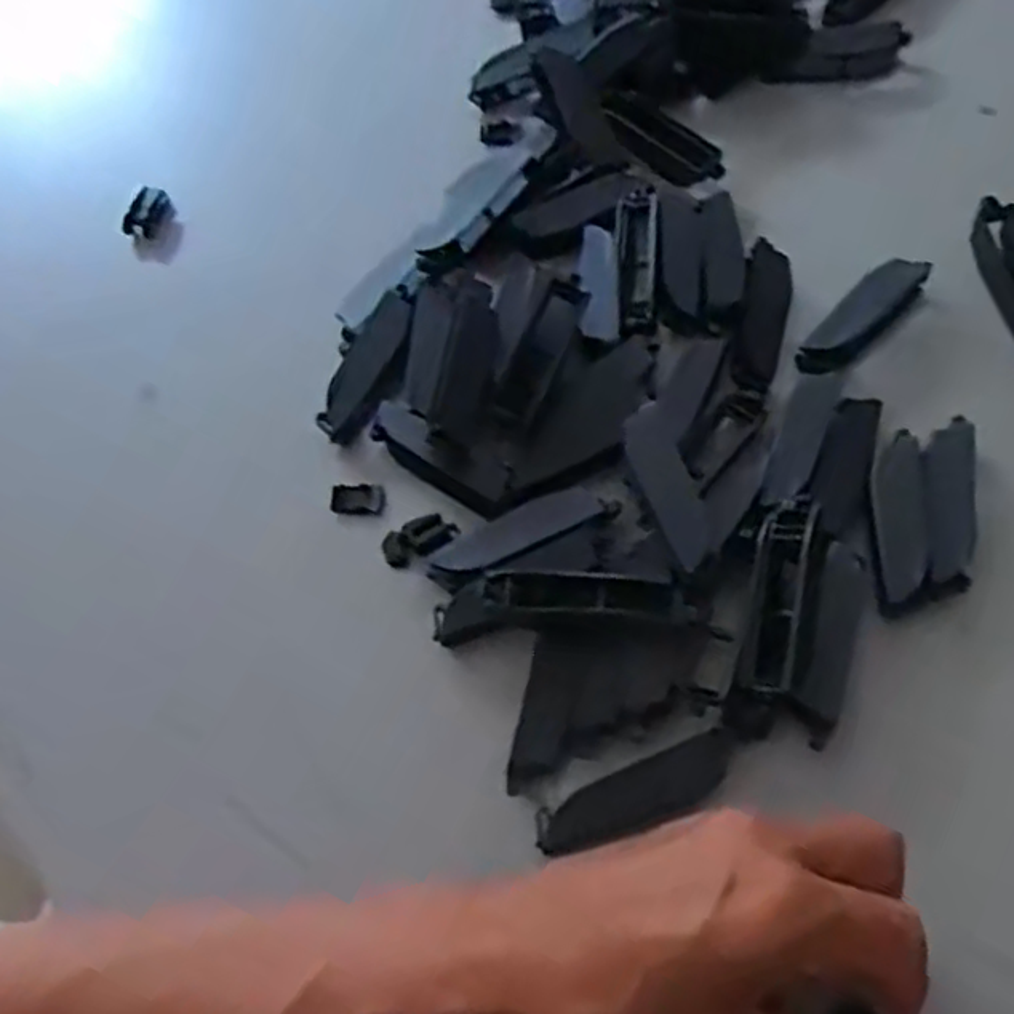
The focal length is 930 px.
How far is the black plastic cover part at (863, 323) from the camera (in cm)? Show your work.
Edges: (804, 372), (916, 261)
Real size ≈ 6.6 cm
Size in pixels = √((916 − 804)² + (372 − 261)²) = 158 px
Distance = focal length × real size ÷ size in pixels = 930 × 6.6 ÷ 158 = 38.8 cm
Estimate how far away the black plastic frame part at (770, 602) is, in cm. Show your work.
Edges: (799, 497), (752, 738)
Real size ≈ 8.6 cm
Size in pixels = √((799 − 752)² + (738 − 497)²) = 246 px
Distance = focal length × real size ÷ size in pixels = 930 × 8.6 ÷ 246 = 32.5 cm
